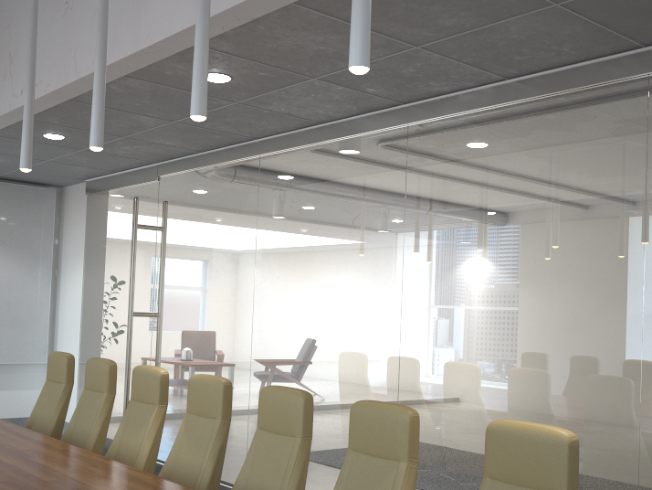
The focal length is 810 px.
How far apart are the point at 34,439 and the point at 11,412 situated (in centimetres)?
630

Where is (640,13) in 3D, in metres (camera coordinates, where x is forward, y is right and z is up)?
(4.40, 1.68, 1.24)

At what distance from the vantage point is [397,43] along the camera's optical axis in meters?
5.04

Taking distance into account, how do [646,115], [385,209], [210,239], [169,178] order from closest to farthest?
[646,115] → [385,209] → [210,239] → [169,178]

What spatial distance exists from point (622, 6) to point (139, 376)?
3923 millimetres

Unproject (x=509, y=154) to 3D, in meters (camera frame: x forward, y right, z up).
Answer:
(5.68, 1.27, 0.63)

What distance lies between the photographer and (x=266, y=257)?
25.4 ft

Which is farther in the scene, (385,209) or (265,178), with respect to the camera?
(265,178)

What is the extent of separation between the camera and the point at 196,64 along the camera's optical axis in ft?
11.3

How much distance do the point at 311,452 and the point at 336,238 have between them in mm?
1885

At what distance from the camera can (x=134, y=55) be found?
544cm

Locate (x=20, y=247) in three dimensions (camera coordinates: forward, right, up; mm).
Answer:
(11191, -4223, -34)

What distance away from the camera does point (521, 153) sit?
5592 mm

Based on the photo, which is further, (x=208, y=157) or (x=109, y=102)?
(x=208, y=157)

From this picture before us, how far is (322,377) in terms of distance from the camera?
6977 mm

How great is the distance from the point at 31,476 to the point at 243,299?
3847 mm

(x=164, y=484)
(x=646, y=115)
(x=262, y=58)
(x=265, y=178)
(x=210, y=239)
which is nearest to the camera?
(x=164, y=484)

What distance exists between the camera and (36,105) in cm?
692

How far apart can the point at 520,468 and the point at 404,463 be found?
24.4 inches

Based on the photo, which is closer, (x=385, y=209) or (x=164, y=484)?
(x=164, y=484)

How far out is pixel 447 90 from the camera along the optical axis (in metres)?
6.00

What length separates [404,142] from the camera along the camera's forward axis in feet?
21.2

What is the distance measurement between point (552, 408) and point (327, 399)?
7.39ft
